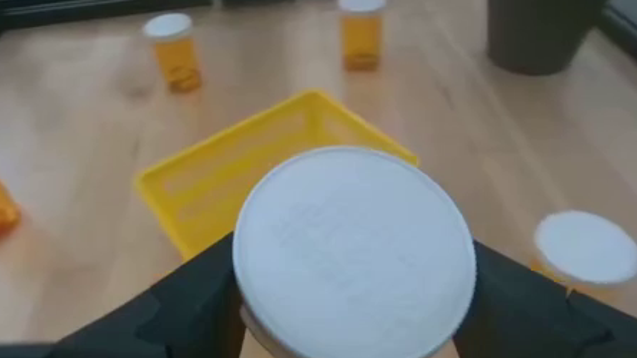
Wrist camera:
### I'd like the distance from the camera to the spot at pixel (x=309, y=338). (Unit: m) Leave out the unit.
0.080

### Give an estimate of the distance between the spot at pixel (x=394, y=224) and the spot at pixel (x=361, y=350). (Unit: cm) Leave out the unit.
2.5

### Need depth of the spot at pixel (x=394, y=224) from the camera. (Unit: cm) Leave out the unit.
9.2

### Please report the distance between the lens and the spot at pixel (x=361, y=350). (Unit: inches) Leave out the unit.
3.1

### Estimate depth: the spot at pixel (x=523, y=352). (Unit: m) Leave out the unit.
0.074

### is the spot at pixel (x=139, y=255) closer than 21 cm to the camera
no

